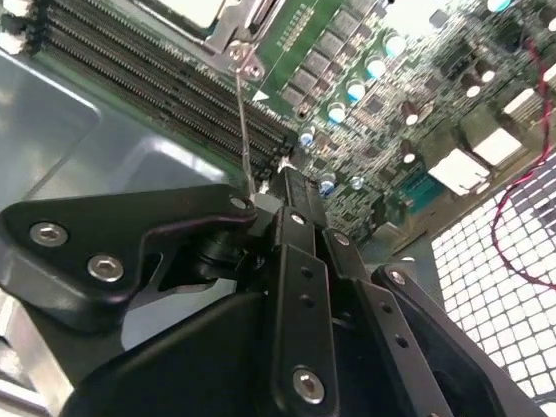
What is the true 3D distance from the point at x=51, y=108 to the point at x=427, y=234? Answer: 20.5cm.
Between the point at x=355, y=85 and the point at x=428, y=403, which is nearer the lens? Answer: The point at x=428, y=403.
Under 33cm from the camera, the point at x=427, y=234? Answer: Yes.
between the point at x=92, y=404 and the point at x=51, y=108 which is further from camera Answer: The point at x=51, y=108.
